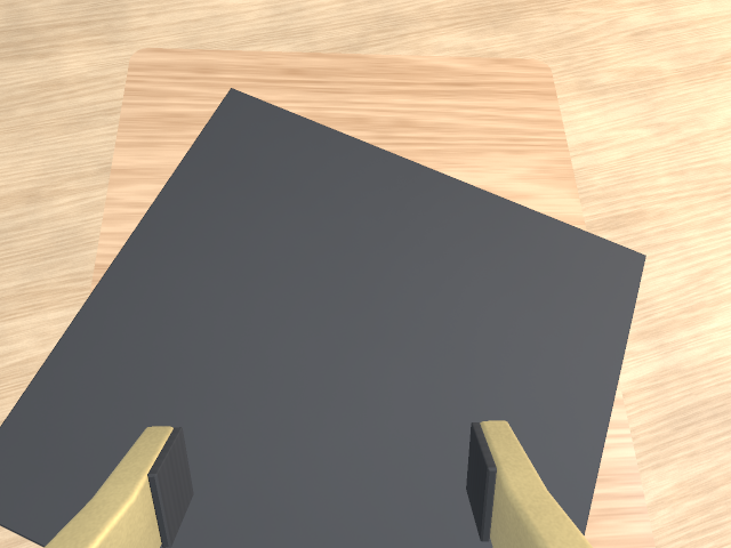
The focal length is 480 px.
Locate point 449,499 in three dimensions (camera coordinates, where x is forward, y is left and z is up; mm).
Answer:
(179, -32, -85)

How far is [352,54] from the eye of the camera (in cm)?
31.7

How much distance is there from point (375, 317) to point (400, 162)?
0.258ft

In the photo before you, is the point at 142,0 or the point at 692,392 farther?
the point at 142,0

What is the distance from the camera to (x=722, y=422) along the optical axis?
0.821ft

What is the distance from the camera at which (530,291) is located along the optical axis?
211 mm

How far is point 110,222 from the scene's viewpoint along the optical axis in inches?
10.35

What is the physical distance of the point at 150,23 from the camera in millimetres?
314

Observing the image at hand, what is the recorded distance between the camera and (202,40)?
31.2 centimetres

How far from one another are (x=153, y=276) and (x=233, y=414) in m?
0.07

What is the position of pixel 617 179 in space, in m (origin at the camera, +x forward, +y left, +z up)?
(0.299, -0.158, 0.059)

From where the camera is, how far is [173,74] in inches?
11.83

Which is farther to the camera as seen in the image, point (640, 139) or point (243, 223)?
point (640, 139)

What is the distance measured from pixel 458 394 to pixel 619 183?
19.2 centimetres

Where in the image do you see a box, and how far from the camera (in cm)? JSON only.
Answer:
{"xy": [327, 347], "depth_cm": 19.6}

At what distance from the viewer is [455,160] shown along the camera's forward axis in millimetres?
294

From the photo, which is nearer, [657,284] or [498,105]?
[657,284]

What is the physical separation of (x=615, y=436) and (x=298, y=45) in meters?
0.30
